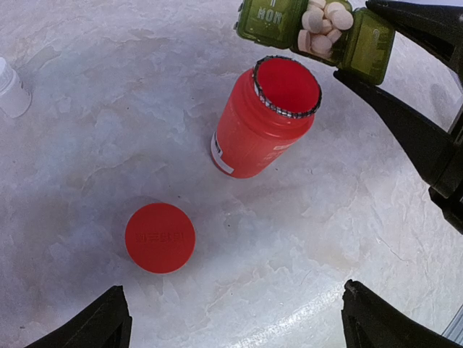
If you nudge a selection box from the red plastic bottle near (x=275, y=98) to the small white bottle near (x=15, y=98) on this image using arrow keys, do you press right or left?
A. right
B. left

B

The small white bottle near (x=15, y=98) would end up on which side, right or left, if the picture were turned through 180°?
A. right
B. left

A

